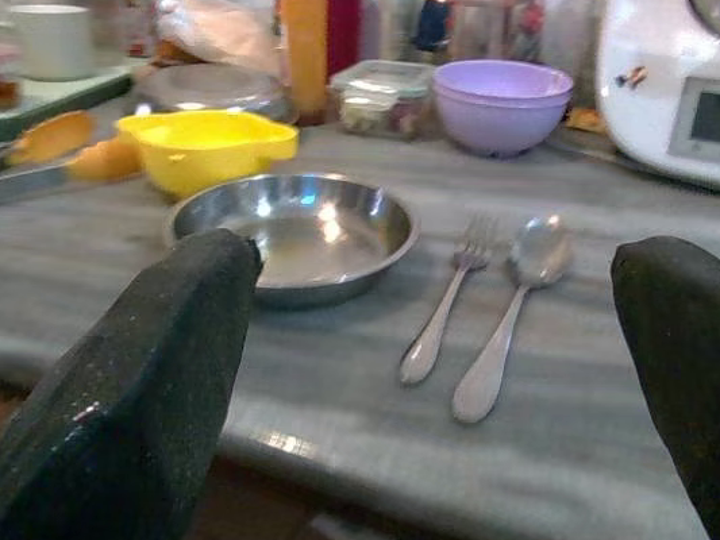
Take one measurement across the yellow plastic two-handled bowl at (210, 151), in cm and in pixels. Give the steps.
True span ~ 12.4 cm
Endpoints: (140, 157), (297, 144)
Apparent span = sqrt((297 - 140)**2 + (157 - 144)**2) = 158 px
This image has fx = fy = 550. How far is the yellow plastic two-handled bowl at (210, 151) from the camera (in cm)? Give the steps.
Distance from the camera = focal length * true span / apparent span = 550 * 12.4 / 158 = 43.2 cm
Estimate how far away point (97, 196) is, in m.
0.442
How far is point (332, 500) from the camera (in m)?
0.238
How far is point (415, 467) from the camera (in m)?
0.226
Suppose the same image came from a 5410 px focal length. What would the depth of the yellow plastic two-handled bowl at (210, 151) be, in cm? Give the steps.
Distance from the camera = focal length * true span / apparent span = 5410 * 12.4 / 158 = 424.6 cm
